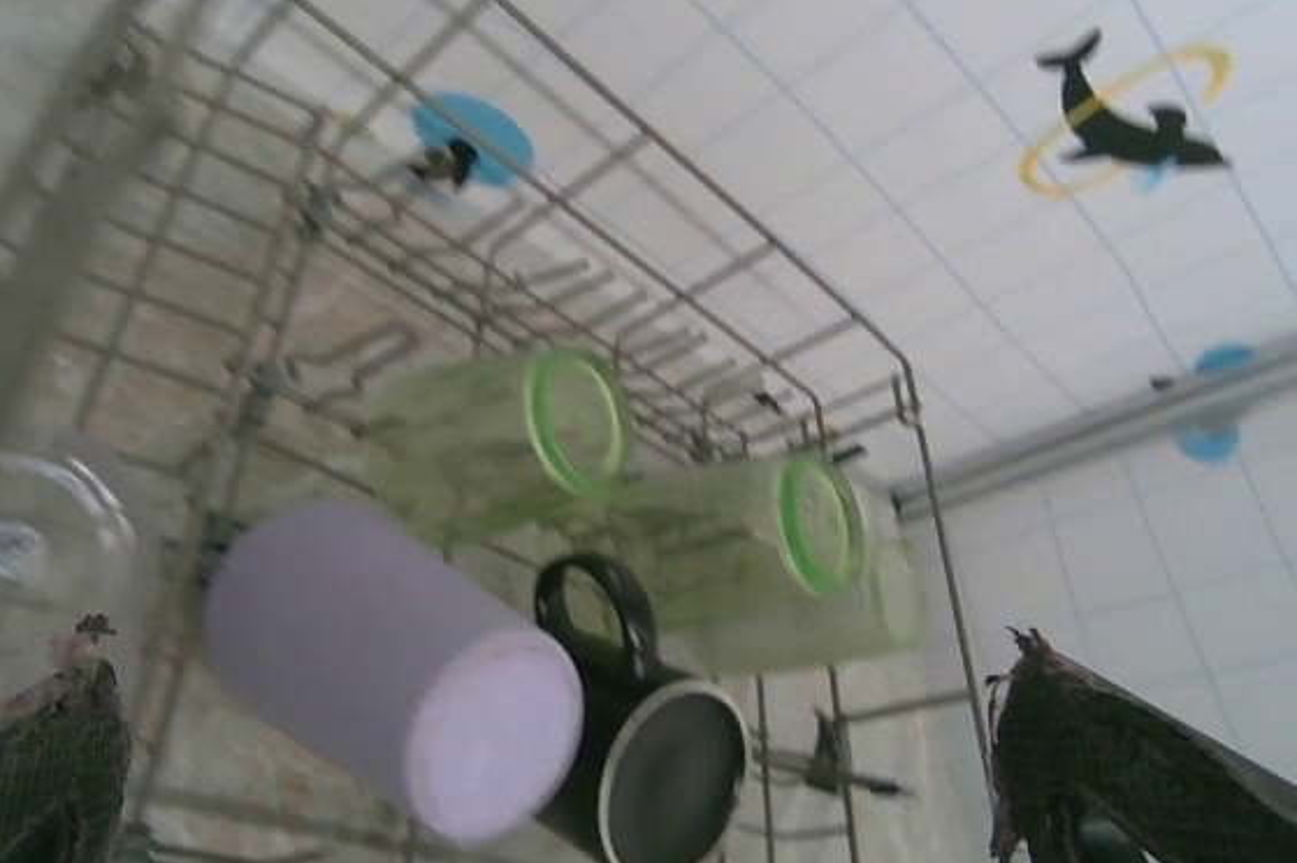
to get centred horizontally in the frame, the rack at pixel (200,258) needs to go right.
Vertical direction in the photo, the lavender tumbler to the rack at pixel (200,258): up.
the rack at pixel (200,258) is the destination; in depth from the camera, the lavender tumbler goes farther
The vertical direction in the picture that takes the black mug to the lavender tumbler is up.
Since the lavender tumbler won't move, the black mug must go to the left in the image to meet it.
